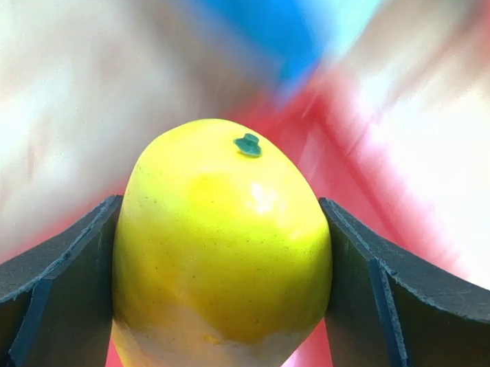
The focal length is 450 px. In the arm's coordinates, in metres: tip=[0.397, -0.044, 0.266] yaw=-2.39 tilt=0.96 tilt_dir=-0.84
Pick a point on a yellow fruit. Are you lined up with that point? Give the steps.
Yellow fruit: pixel (223, 254)
Spot straight below the gripper: (222, 212)
Gap right in the image ≈ 0.000 m
Gap up in the image ≈ -0.008 m
Image right, in the arm's axes = (cos(yaw), sin(yaw)) = (cos(-2.39), sin(-2.39)) = (-0.731, -0.683)
Image up, in the arm's axes = (-sin(yaw), cos(yaw)) = (0.683, -0.731)
Move = gap right * image right + gap up * image up = 0.000 * (-0.731, -0.683) + (-0.008) * (0.683, -0.731) = (-0.005, 0.006) m
Target = tip + move = (0.397, -0.044) + (-0.005, 0.006) = (0.392, -0.038) m
Distance to move = sqrt((-0.005)^2 + 0.006^2) = 0.008 m
Lined up (within 0.02 m)? 0.008 < 0.02, so yes
